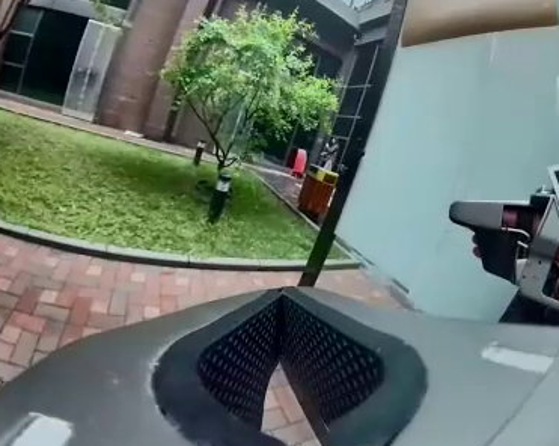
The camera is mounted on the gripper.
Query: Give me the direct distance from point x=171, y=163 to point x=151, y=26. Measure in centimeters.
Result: Just about 390.8 centimeters.
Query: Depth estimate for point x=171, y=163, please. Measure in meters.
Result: The camera is 3.684 meters from point x=171, y=163.
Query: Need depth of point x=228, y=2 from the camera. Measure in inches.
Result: That's 157.8 inches.
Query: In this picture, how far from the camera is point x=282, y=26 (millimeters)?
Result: It's 2201 millimeters away.
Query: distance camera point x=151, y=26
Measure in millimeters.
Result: Roughly 3744 millimeters from the viewpoint.
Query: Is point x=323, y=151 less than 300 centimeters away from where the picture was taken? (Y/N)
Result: N
